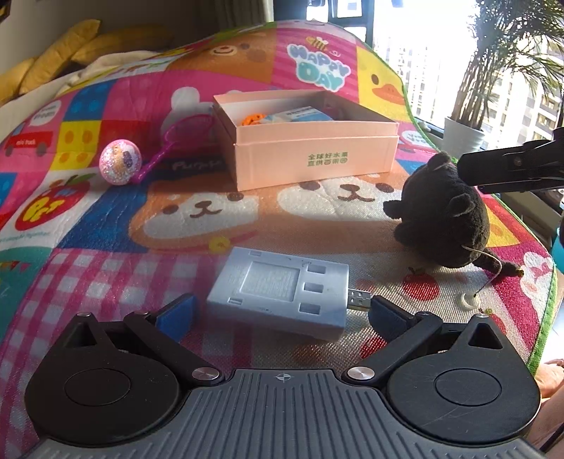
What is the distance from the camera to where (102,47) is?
0.606 meters

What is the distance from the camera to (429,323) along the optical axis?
0.082 m

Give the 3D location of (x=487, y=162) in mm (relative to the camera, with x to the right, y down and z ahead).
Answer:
(118, -41, 114)

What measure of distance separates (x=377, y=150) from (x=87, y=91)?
0.503 m

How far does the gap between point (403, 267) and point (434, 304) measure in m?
0.038

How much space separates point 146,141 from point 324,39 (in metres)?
0.423

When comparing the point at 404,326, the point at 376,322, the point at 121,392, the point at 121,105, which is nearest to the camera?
the point at 121,392

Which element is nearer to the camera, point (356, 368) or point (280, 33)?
point (356, 368)

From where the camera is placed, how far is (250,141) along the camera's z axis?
0.230m

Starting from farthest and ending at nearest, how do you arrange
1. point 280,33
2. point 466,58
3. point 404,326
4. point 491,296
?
point 466,58 → point 280,33 → point 491,296 → point 404,326

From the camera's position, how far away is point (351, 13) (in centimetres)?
199.2

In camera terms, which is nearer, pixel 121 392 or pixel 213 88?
pixel 121 392

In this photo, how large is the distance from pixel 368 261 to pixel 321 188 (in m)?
0.109

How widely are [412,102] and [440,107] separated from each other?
0.289m

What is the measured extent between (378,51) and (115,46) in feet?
7.726

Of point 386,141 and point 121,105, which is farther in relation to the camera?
point 121,105

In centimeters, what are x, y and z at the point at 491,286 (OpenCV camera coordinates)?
(17.0, 4.4, 16.2)

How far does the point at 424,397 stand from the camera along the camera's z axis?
0.156 feet

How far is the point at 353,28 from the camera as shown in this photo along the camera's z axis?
2.087m

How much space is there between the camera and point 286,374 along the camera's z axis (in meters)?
0.062

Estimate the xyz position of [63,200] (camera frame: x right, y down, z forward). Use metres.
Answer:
(-0.277, -0.041, 0.245)

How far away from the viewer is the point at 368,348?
0.132 metres

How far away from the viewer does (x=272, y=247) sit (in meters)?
0.197
